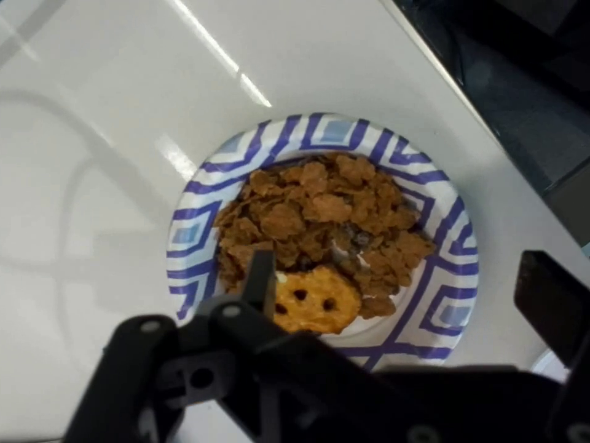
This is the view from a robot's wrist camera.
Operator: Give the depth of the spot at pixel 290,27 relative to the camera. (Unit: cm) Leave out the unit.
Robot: 23.6
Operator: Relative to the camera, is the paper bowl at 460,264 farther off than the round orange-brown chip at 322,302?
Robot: No
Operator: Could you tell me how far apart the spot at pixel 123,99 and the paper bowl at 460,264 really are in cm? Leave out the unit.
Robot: 20.1
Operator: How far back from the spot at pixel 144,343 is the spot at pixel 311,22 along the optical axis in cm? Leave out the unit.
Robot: 13.2
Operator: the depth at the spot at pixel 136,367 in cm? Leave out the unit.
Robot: 9.4
